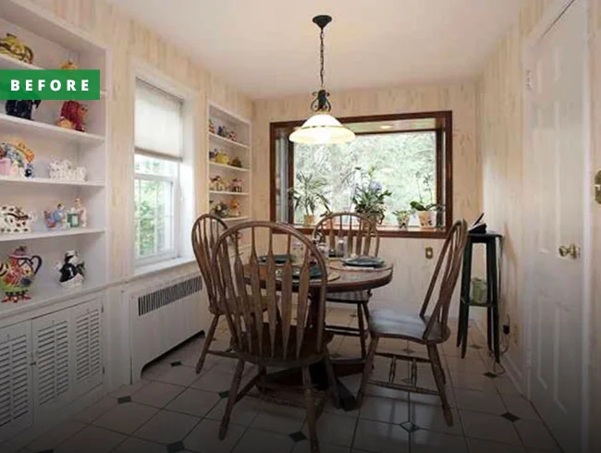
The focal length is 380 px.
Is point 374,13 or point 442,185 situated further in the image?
point 442,185

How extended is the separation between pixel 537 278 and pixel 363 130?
8.51ft

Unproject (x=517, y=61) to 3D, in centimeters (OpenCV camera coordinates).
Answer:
(139, -105, 243)

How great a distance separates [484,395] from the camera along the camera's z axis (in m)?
2.23

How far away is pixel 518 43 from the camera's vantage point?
2.42 m

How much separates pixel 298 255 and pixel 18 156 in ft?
5.26

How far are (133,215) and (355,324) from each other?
2.20 meters

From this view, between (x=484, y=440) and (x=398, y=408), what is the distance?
0.45 m

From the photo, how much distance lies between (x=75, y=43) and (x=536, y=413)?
10.7 feet

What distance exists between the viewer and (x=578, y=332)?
161cm

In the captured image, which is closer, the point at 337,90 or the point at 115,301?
the point at 115,301

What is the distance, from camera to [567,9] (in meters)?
1.70

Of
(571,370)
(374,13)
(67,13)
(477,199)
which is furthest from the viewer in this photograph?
(477,199)

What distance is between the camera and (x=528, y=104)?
2.19 meters

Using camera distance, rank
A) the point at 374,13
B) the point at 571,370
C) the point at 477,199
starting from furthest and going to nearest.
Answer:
the point at 477,199
the point at 374,13
the point at 571,370

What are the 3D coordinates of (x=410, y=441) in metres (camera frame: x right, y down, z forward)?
(0.52, 1.02, 1.80)

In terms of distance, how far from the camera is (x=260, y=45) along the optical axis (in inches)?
114

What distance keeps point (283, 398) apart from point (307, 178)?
9.06 feet

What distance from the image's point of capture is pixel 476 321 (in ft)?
11.9

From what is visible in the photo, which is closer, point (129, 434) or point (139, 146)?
point (129, 434)

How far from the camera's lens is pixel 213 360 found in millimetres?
2746

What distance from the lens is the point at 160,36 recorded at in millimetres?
2713

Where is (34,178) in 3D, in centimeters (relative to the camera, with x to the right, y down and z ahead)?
(-129, -23, 185)
